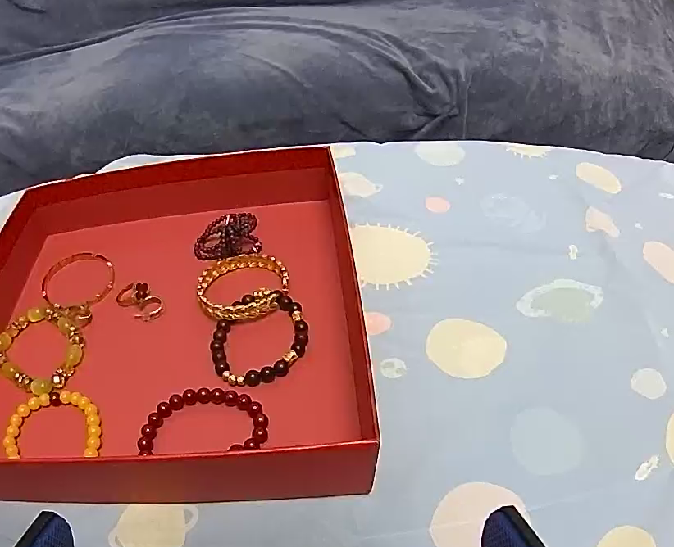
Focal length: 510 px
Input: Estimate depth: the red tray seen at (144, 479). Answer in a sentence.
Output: The red tray seen at (144, 479) lies at roughly 19.2cm from the camera.
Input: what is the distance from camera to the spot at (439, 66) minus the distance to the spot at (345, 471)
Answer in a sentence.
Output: The extra depth of the spot at (439, 66) over the spot at (345, 471) is 63.2cm.
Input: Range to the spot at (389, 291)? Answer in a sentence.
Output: By my estimate, the spot at (389, 291) is 32.0cm from the camera.
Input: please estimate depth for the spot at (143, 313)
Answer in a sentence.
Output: The distance between the lens and the spot at (143, 313) is 30.8cm.
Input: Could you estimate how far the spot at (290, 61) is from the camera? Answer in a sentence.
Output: The spot at (290, 61) has a depth from the camera of 81.7cm.
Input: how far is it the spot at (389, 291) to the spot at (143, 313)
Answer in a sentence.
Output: A straight line from the spot at (389, 291) to the spot at (143, 313) would be 15.7cm long.
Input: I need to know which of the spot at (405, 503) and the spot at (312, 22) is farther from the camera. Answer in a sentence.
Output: Looking at the spot at (405, 503) and the spot at (312, 22), the one further back is the spot at (312, 22).
